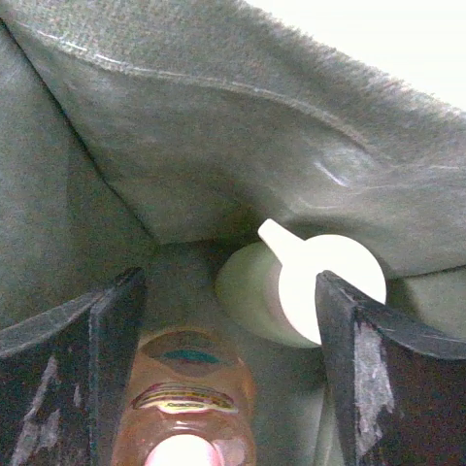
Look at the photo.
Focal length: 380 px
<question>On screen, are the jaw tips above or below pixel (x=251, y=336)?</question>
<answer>Above.</answer>
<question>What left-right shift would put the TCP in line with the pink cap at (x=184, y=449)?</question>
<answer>Left 1.6 cm.</answer>
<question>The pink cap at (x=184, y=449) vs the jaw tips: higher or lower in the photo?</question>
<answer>Lower.</answer>
